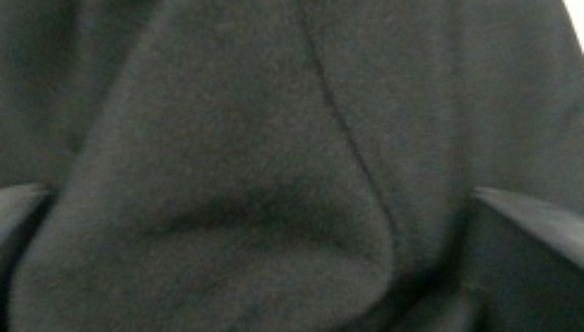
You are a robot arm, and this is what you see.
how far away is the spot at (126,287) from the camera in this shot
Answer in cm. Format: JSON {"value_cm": 7.3}
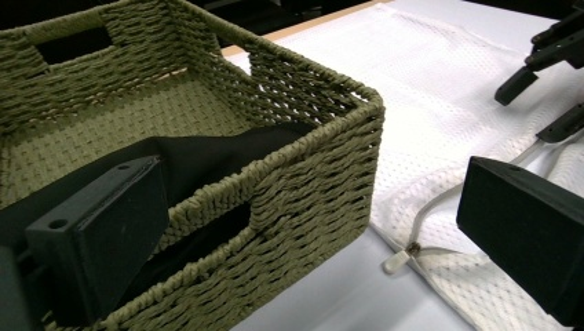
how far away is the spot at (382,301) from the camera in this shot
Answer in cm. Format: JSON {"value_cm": 19.7}
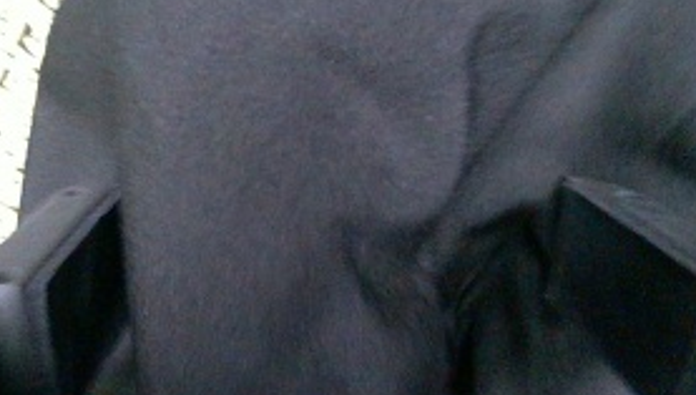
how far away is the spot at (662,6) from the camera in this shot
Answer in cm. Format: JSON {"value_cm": 11.6}
